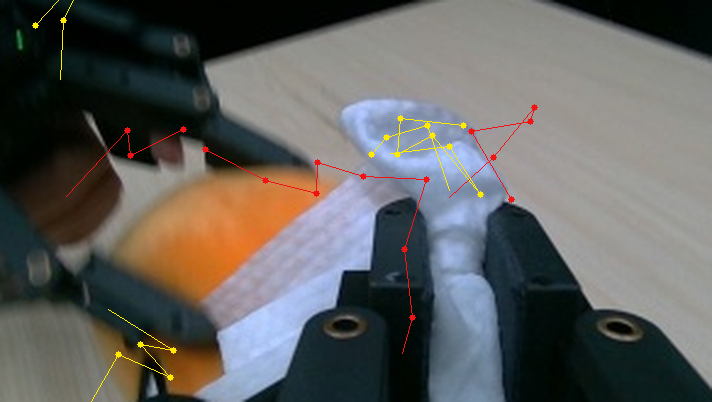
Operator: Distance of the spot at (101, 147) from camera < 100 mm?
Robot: no
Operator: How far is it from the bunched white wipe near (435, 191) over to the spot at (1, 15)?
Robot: ~149 mm
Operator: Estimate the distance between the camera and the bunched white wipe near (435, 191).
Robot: ~110 mm
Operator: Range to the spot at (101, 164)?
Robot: ~214 mm
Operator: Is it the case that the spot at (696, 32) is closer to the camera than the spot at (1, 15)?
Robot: no
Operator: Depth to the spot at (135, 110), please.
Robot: ~173 mm
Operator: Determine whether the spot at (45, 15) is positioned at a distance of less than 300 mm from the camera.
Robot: yes
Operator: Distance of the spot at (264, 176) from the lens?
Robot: ~164 mm
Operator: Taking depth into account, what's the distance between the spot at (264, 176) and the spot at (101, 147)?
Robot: ~88 mm
